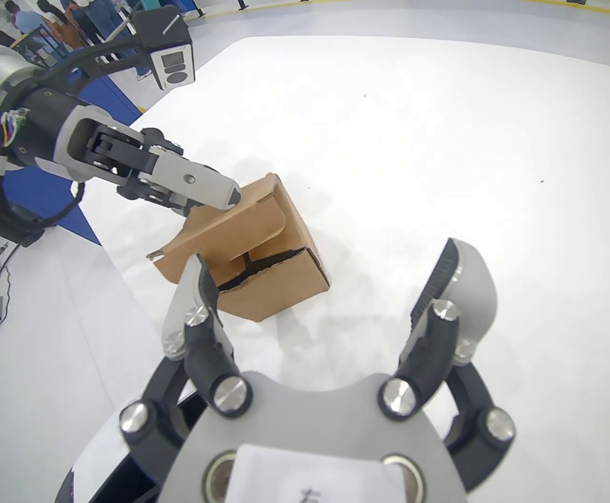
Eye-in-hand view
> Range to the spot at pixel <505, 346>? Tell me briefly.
Seen from the camera, the spot at pixel <505, 346> lies at a depth of 15.8 cm.
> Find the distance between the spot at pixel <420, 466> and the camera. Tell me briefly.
The z-distance from the camera to the spot at pixel <420, 466> is 4.5 cm.
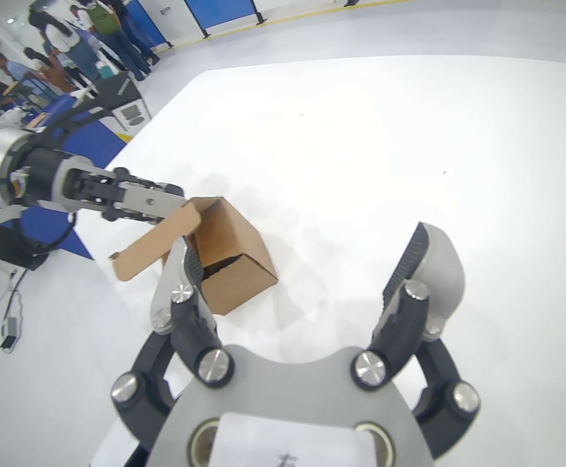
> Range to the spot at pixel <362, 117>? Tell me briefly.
Seen from the camera, the spot at pixel <362, 117> lies at a depth of 32.7 cm.
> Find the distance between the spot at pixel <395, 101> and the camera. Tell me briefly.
The z-distance from the camera to the spot at pixel <395, 101> is 32.2 cm.
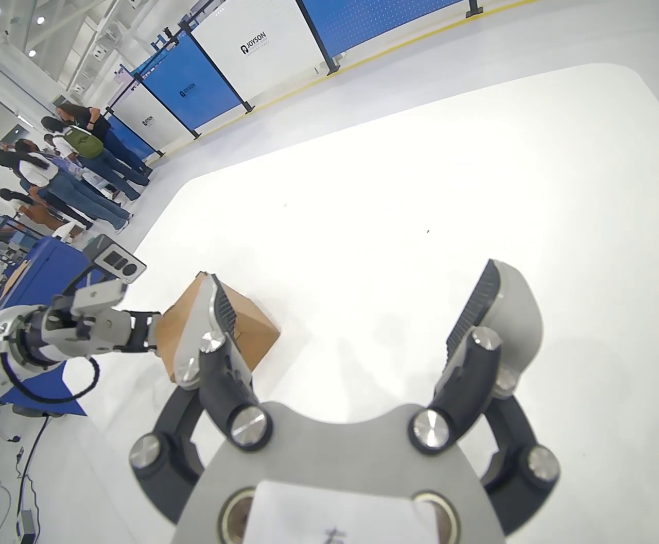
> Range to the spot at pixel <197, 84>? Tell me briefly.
Seen from the camera, the spot at pixel <197, 84> lies at a depth of 357.9 cm.
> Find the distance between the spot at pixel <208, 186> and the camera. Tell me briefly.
The z-distance from the camera to the spot at pixel <208, 186> is 65.6 cm.
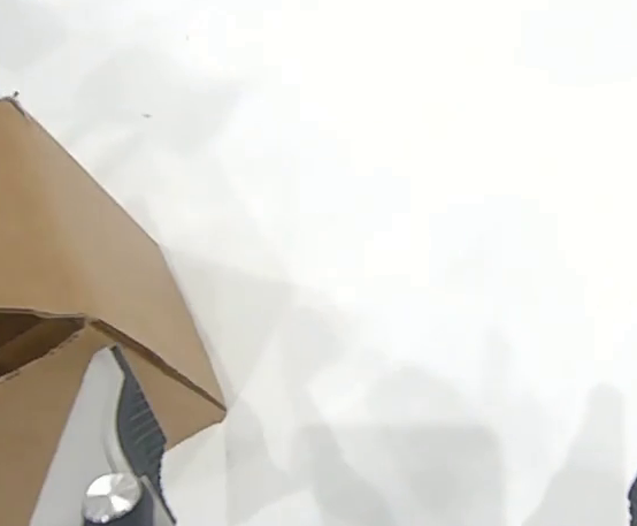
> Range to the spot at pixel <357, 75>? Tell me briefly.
Seen from the camera, the spot at pixel <357, 75> lies at a depth of 24.8 cm.
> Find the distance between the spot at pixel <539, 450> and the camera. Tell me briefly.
The z-distance from the camera to the spot at pixel <539, 450> is 15.8 cm.
